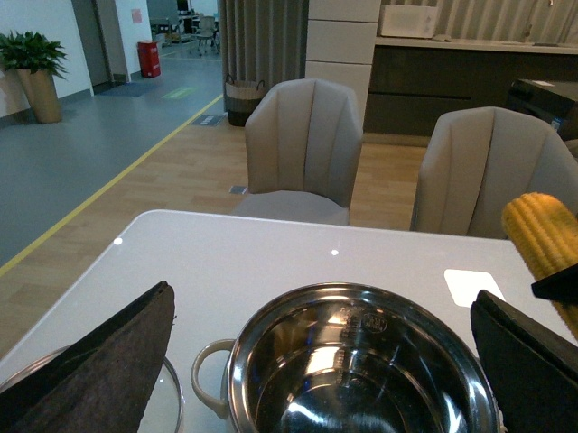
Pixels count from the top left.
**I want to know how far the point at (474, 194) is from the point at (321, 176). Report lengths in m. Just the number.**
0.629

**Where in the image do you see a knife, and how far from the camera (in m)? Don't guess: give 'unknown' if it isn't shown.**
unknown

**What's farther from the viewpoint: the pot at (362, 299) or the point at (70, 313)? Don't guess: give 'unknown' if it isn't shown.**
point at (70, 313)

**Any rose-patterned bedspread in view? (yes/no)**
no

